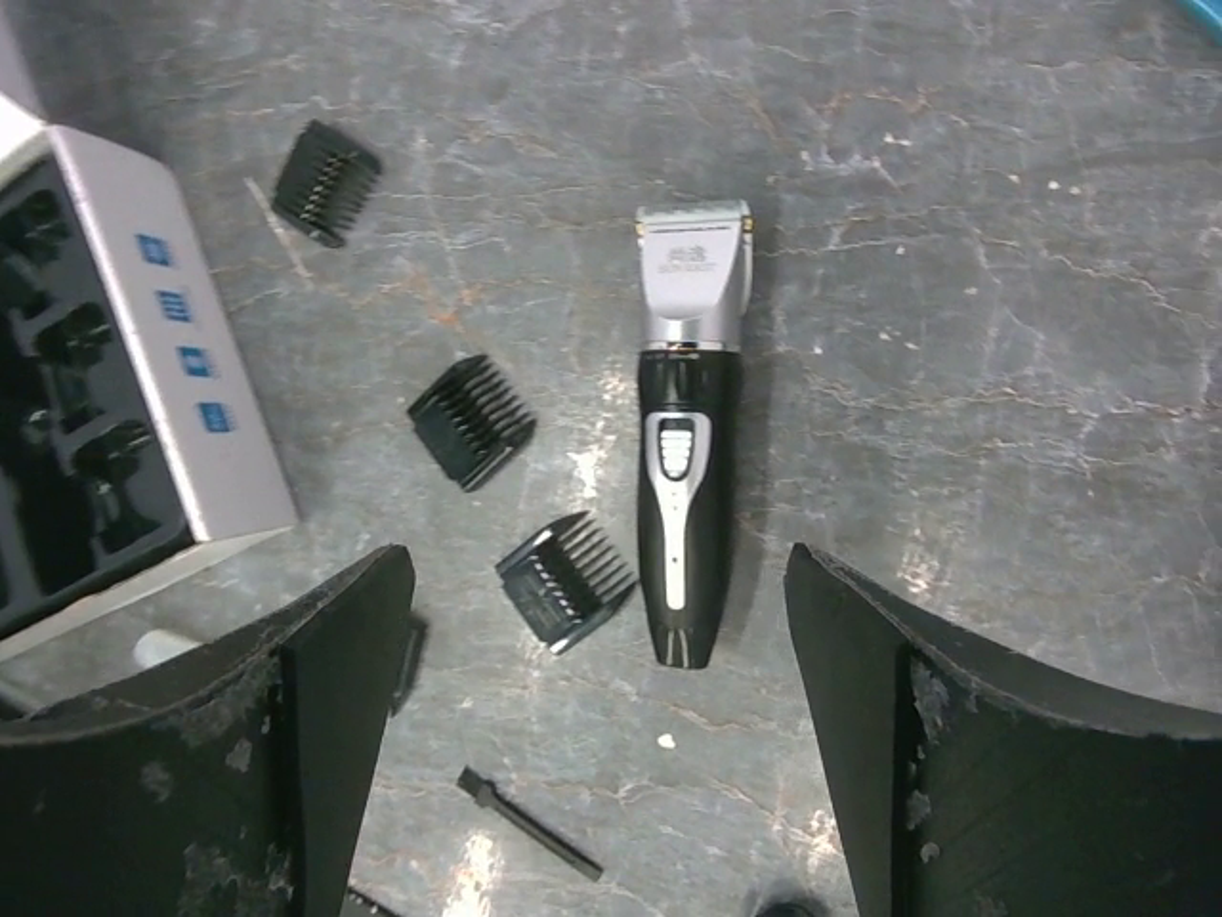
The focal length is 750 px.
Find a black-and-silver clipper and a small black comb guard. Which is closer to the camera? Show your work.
Black-and-silver clipper: pixel (694, 247), depth ≈ 28.1 cm
Small black comb guard: pixel (566, 577), depth ≈ 32.6 cm
Depths: 28.1 < 32.6
Answer: black-and-silver clipper
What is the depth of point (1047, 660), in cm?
27.8
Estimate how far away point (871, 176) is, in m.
0.29
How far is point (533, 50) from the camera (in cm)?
32.6
